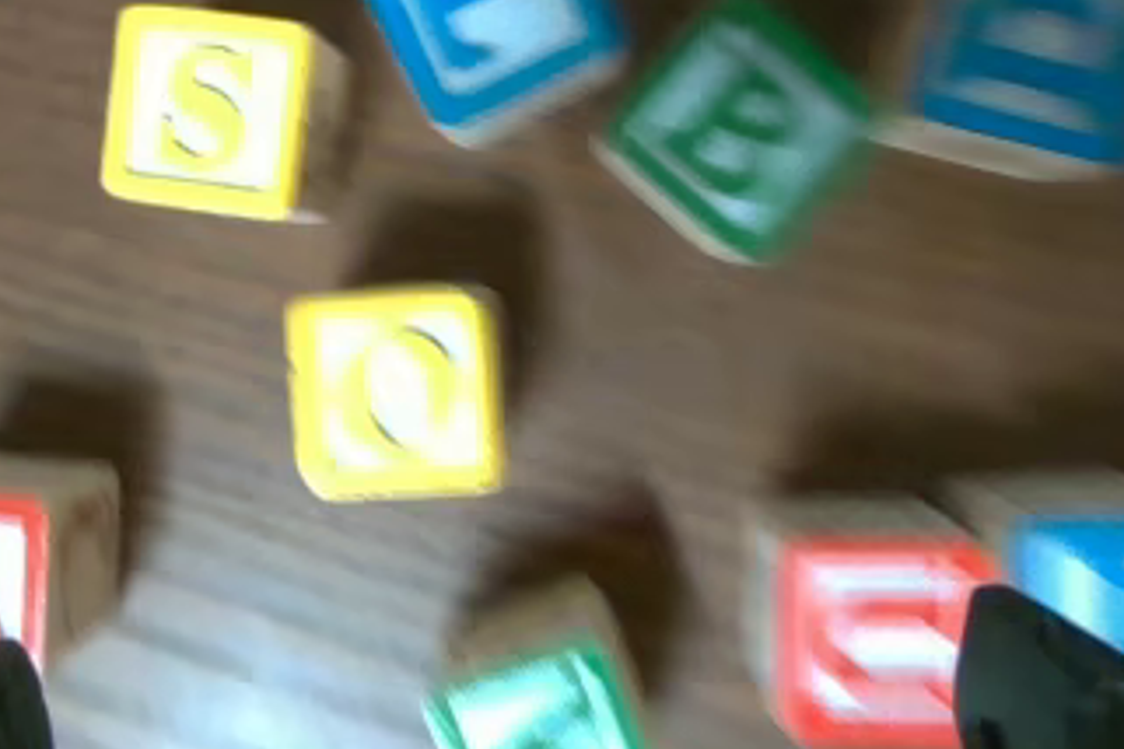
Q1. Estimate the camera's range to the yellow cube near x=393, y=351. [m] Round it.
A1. 0.17 m.

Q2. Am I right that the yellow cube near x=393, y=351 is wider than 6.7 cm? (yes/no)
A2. No.

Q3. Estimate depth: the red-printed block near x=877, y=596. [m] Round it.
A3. 0.17 m.

